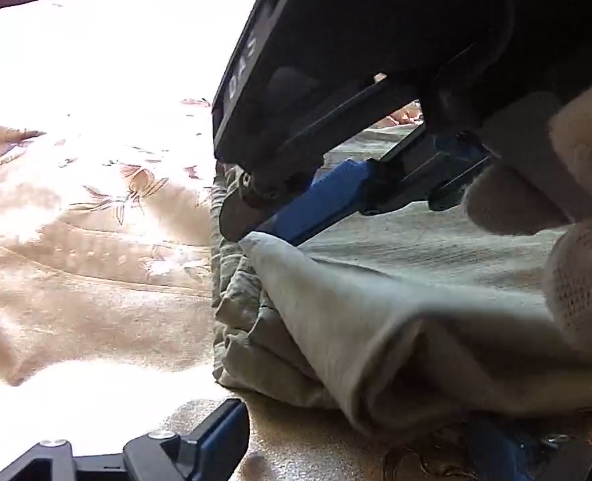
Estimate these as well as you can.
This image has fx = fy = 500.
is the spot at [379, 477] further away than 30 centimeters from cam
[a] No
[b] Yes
a
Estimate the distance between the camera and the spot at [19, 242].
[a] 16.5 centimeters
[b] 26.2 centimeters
b
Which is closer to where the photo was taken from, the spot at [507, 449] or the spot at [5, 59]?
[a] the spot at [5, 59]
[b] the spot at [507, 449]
b
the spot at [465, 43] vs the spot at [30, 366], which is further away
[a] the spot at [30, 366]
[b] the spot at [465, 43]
a
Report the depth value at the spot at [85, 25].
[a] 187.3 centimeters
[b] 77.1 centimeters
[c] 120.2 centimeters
b
